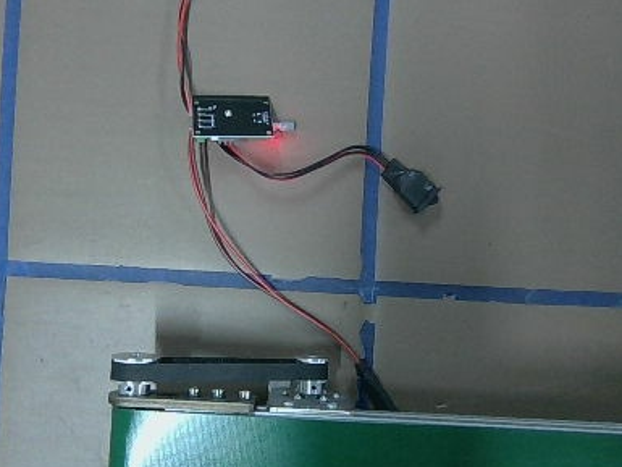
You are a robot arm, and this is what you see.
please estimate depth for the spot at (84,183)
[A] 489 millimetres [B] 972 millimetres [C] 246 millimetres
A
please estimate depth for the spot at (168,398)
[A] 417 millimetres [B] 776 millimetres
A
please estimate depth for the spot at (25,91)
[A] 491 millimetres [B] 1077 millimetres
A
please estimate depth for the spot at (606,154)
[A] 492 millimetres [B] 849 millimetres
A
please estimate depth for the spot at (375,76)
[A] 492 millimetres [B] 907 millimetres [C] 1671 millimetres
A
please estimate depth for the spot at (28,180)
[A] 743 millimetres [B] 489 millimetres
B
